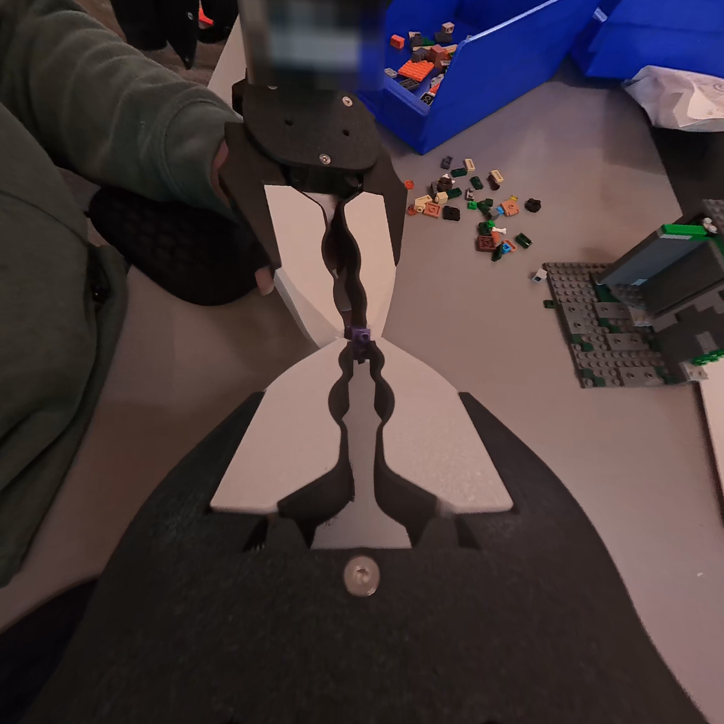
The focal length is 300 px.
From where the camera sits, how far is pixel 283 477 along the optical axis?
69 mm

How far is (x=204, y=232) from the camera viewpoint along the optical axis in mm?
263

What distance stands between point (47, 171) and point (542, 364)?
1.300 ft

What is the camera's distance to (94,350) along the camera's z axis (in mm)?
207

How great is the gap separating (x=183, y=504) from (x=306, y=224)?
0.128 meters

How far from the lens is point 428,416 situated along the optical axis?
86mm

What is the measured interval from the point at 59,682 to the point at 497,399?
0.838 feet

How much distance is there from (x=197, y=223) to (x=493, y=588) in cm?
31.5

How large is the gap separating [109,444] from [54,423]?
0.140ft

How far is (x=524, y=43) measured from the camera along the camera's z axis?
0.307m

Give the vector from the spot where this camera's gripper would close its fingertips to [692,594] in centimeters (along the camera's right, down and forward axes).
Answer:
(22.4, 16.6, 6.2)

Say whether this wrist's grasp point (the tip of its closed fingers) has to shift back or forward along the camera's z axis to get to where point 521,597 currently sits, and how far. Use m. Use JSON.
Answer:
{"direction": "back", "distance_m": 0.097}

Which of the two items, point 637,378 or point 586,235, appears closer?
point 637,378

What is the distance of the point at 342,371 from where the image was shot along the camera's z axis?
0.349 feet

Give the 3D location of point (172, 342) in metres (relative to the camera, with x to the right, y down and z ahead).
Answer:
(-0.153, -0.016, 0.245)

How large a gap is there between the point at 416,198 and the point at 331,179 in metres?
0.193

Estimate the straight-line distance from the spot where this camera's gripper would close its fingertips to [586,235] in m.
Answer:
0.321

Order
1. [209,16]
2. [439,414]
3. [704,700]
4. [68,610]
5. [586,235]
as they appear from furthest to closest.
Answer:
1. [209,16]
2. [586,235]
3. [704,700]
4. [68,610]
5. [439,414]

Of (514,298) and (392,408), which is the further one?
(514,298)

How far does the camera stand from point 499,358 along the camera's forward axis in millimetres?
261

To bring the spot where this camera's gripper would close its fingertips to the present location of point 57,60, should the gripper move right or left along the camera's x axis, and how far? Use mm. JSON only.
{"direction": "left", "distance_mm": 231}

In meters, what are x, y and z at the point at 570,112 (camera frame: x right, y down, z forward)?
(0.273, -0.325, 0.397)

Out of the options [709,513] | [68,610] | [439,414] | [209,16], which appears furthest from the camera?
[209,16]

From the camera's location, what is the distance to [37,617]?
163 mm

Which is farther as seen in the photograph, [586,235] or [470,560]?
[586,235]

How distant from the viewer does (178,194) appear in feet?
0.824

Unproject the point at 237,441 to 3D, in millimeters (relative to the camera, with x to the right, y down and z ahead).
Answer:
(-32, 21, 78)
